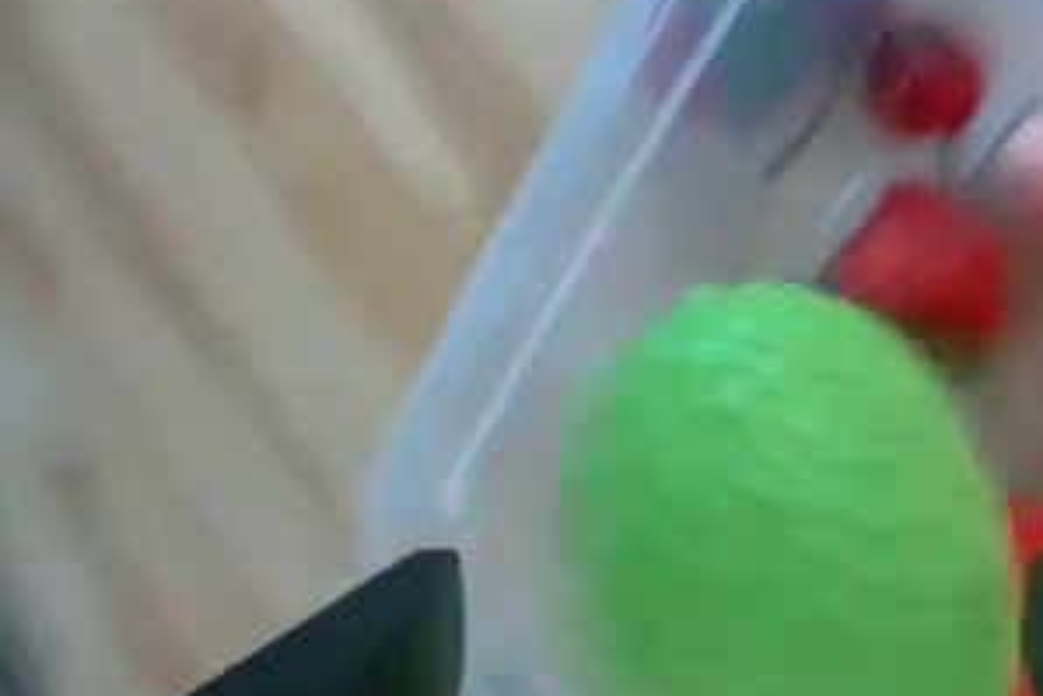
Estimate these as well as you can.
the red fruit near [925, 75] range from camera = 22.5 centimeters
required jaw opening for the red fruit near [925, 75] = 2.3 centimeters
